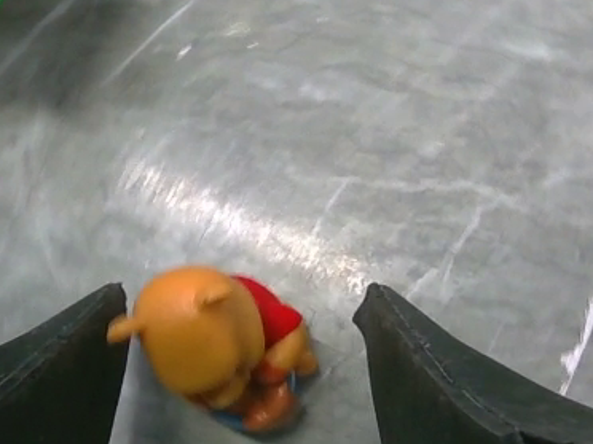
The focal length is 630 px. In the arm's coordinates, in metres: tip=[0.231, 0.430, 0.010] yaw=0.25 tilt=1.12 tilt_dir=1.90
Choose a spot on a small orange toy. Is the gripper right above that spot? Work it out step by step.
Small orange toy: pixel (228, 347)
Going straight down, the gripper lands at: (245, 301)
Gap right in the picture ≈ 0.004 m
Gap up in the picture ≈ -0.012 m
Picture right, in the arm's axes = (cos(yaw), sin(yaw)) = (cos(0.25), sin(0.25)) = (0.969, 0.247)
Picture up, in the arm's axes = (-sin(yaw), cos(yaw)) = (-0.247, 0.969)
Move = gap right * picture right + gap up * picture up = 0.004 * (0.969, 0.247) + (-0.012) * (-0.247, 0.969) = (0.007, -0.011) m
Goal = tip + move = (0.231, 0.430) + (0.007, -0.011) = (0.238, 0.419) m
Distance to move = sqrt(0.007^2 + (-0.011)^2) = 0.013 m
Lined up (within 0.02 m)? 0.013 < 0.02, so yes
